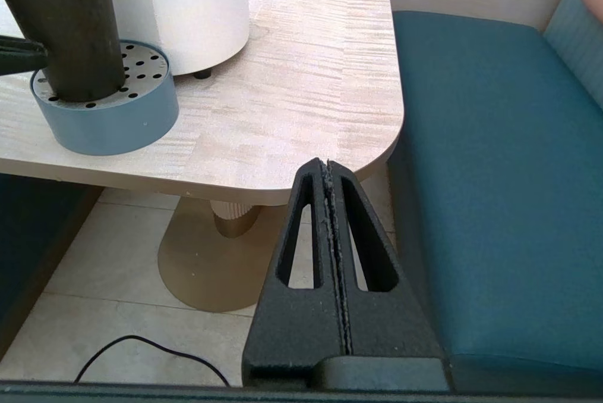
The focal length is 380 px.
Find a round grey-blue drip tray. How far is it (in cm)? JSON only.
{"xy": [109, 118], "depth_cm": 31.3}
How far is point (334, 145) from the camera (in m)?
0.342
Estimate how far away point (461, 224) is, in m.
0.601
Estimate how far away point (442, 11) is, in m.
1.340
